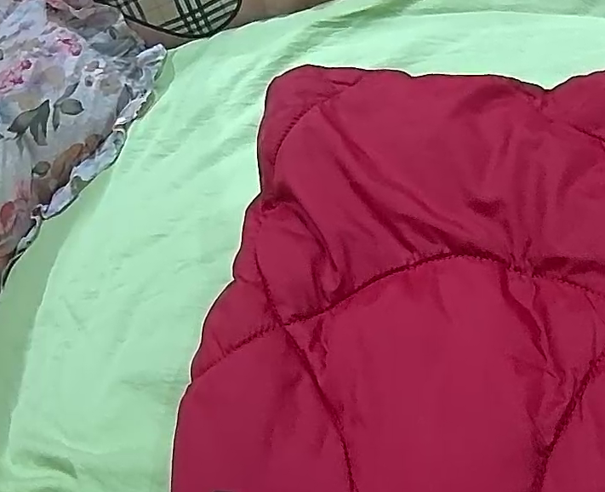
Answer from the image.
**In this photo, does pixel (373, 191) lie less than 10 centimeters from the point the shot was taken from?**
Nope.

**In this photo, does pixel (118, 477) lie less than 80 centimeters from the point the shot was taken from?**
Yep.

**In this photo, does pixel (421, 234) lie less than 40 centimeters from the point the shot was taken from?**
Yep.

